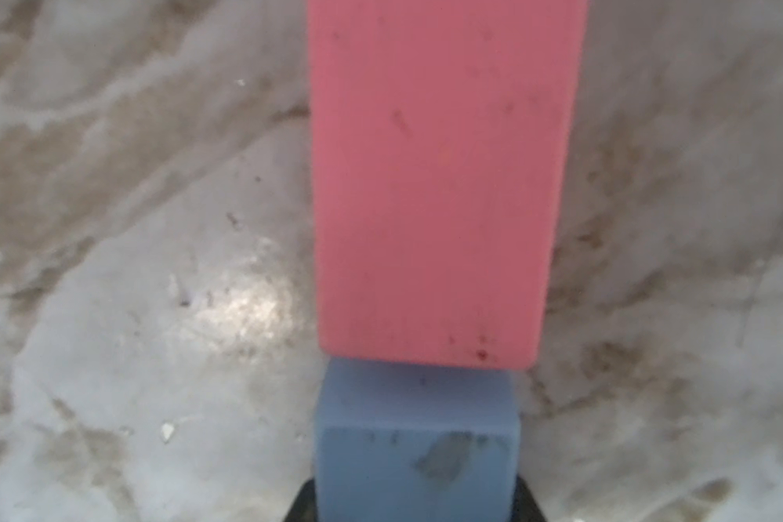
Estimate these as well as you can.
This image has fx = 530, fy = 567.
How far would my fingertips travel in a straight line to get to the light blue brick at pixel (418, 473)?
26mm
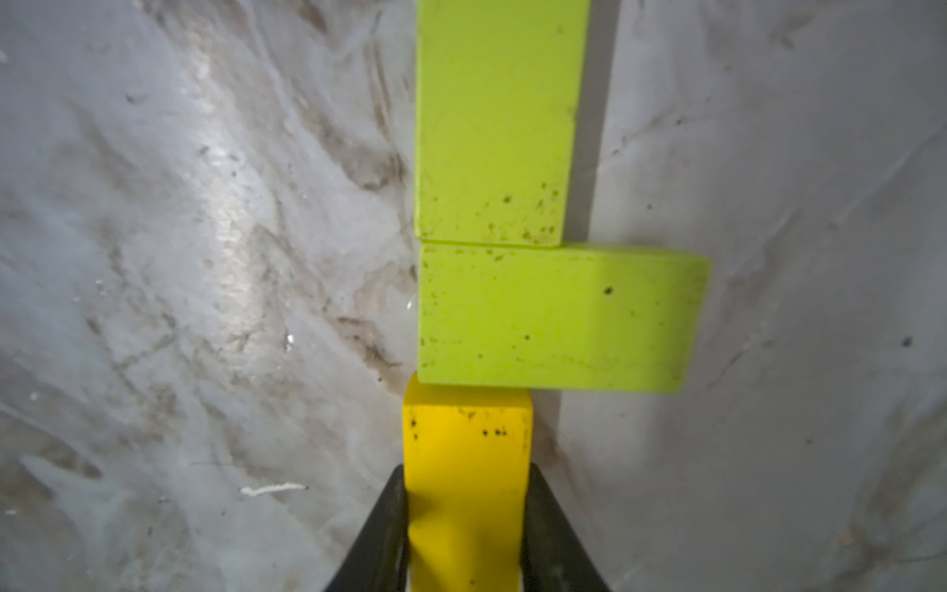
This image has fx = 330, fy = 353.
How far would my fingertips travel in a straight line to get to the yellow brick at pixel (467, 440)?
26mm
